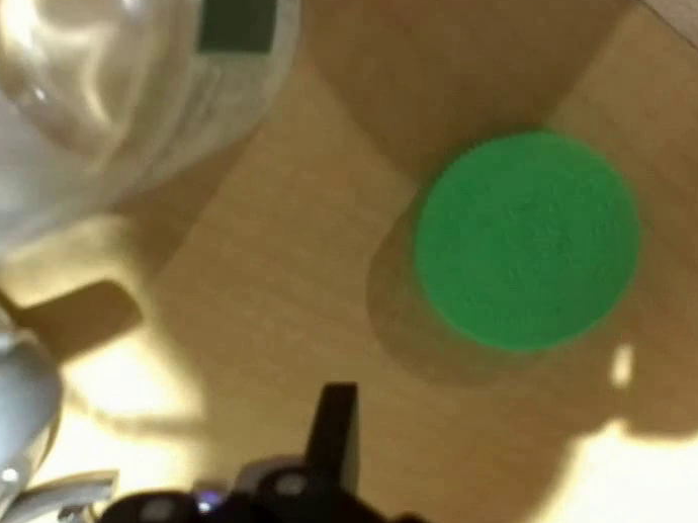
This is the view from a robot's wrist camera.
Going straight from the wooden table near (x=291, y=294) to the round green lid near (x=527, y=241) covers 7 cm.
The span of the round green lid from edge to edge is 6 cm.
